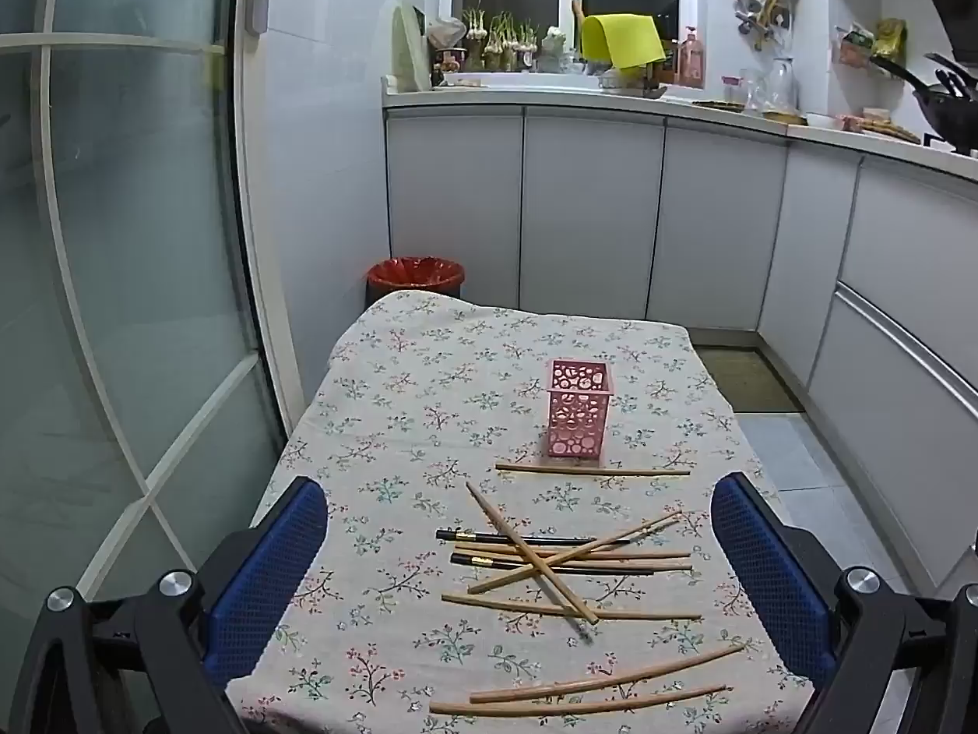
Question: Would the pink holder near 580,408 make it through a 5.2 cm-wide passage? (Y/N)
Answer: N

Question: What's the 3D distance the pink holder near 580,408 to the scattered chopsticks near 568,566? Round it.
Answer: 18 cm

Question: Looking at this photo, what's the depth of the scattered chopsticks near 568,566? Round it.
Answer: 43 cm

